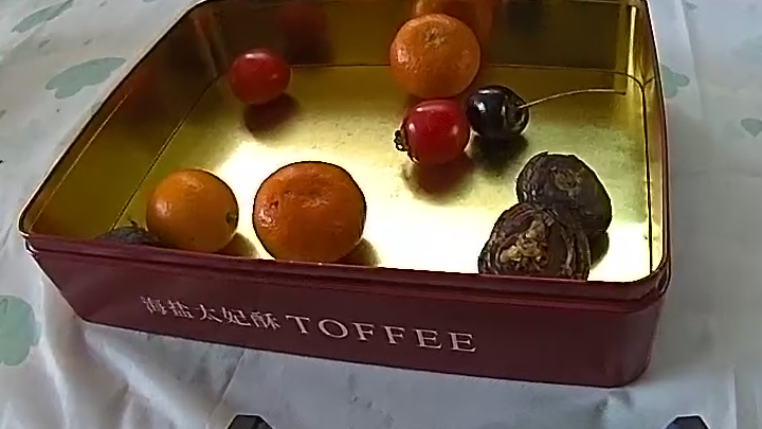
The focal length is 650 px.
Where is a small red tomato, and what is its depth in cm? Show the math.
Position in the image: (431, 131)
Edges: (396, 131), (470, 131)
Span in pixels = 470 − 396 = 74 px
Real span ≈ 3.1 cm
Depth = focal length × real span ÷ span in pixels = 650 × 3.1 ÷ 74 = 27.2 cm
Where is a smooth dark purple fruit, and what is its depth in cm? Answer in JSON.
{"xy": [496, 112], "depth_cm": 27.3}
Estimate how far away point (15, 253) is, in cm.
27.3
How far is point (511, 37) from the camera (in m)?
0.312
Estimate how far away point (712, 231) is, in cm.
24.5
